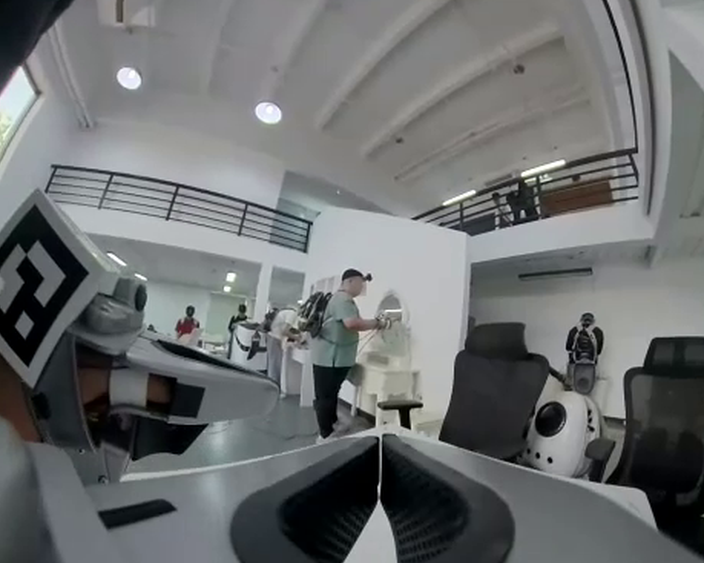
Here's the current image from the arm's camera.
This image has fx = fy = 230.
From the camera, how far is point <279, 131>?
5.39 m

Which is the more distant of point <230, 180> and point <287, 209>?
point <287, 209>

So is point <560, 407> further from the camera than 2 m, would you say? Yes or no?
no

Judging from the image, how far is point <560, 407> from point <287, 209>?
6.85 m

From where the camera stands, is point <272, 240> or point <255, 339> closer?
point <255, 339>

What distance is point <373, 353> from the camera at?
2.46 m

